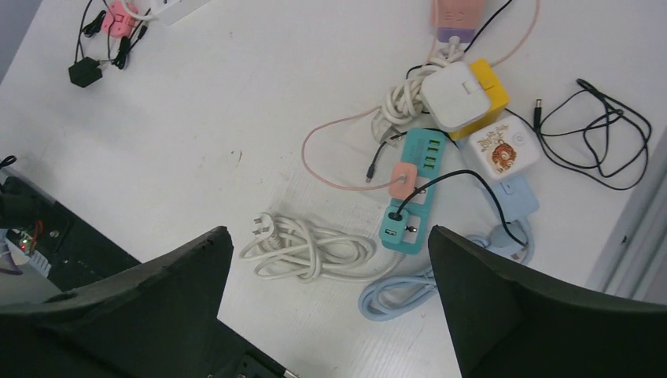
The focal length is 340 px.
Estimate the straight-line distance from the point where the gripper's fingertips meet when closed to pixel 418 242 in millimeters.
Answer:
287

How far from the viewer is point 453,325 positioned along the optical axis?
0.398 feet

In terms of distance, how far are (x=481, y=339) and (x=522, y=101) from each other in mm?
416

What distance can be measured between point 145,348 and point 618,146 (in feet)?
1.642

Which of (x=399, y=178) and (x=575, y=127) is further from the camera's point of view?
(x=575, y=127)

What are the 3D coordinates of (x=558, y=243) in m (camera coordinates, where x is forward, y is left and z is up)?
(0.398, -0.266, -0.061)

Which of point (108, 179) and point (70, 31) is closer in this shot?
point (108, 179)

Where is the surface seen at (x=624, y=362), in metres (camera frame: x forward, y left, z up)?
(0.054, -0.047, -0.027)

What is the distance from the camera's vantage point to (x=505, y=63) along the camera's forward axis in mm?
440

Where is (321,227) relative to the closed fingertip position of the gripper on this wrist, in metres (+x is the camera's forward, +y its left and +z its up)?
(0.321, 0.016, -0.031)

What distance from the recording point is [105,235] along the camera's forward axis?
1.919ft

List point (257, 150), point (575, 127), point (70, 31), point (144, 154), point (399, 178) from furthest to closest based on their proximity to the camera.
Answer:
point (70, 31), point (144, 154), point (257, 150), point (575, 127), point (399, 178)

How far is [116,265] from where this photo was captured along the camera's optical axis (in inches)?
22.42

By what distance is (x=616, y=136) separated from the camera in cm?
39.7

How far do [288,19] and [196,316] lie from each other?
53.5 centimetres

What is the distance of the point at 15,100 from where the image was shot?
2.282 ft

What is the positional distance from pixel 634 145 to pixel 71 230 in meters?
0.858

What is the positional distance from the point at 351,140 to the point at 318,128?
0.053 meters

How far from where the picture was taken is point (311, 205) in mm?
489

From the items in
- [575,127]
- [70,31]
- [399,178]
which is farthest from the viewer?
[70,31]

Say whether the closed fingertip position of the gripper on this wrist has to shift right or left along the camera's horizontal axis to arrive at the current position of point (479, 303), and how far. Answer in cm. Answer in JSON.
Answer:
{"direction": "right", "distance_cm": 4.4}

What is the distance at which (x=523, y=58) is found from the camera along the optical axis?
43.5 centimetres

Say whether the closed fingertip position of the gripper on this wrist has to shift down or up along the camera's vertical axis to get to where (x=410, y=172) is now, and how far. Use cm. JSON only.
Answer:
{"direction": "up", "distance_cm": 3.9}

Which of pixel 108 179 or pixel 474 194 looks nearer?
pixel 474 194

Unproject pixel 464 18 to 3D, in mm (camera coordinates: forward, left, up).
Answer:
(408, -158, 210)

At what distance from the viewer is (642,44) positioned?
40.2 centimetres
